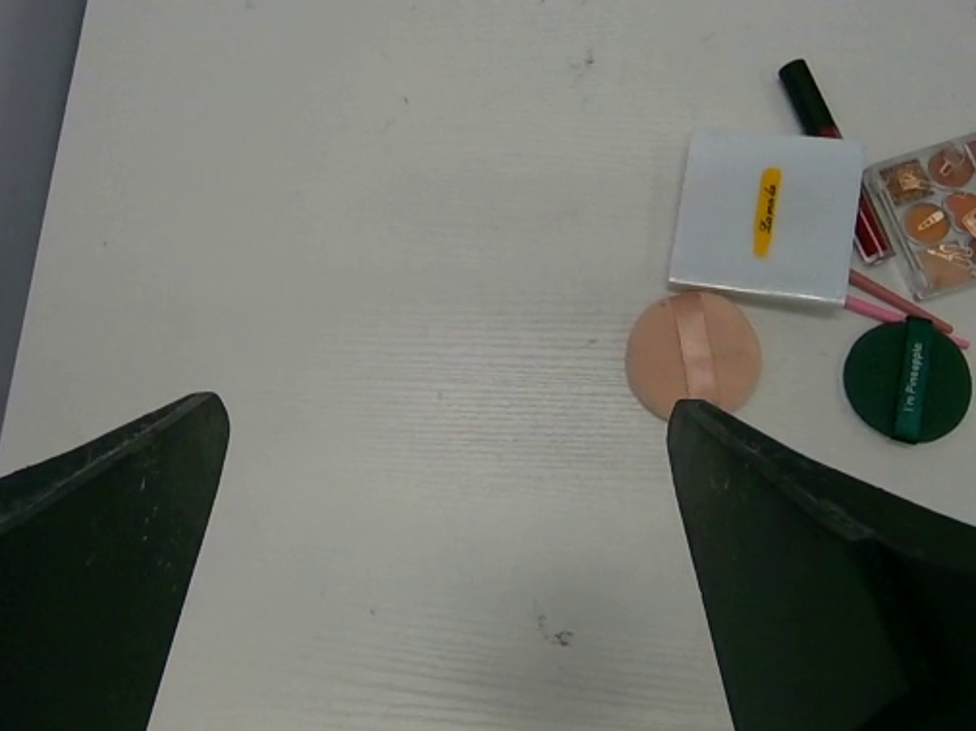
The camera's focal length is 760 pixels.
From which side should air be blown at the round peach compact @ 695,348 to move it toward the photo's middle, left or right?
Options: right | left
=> right
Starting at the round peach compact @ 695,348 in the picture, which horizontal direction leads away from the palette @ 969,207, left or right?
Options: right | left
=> left
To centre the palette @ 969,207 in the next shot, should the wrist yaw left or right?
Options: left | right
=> right
